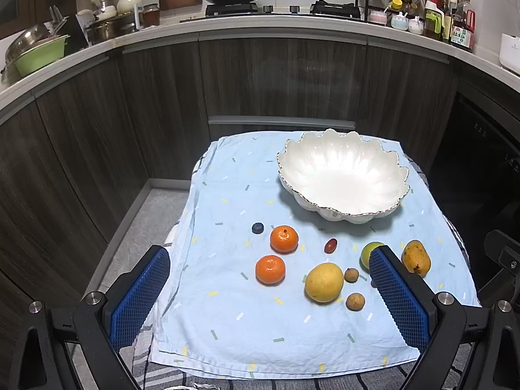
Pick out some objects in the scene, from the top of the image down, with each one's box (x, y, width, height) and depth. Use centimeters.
- white scalloped bowl: [277, 129, 132, 95]; 54.4 cm
- orange tangerine: [270, 226, 28, 27]; 38.1 cm
- red date: [324, 238, 13, 16]; 39.0 cm
- yellow lemon: [360, 242, 24, 29]; 35.0 cm
- orange tangerine: [255, 255, 30, 30]; 33.5 cm
- yellow lemon: [305, 262, 39, 41]; 30.0 cm
- small brown longan: [344, 268, 15, 15]; 33.9 cm
- small brown longan: [346, 293, 19, 18]; 30.0 cm

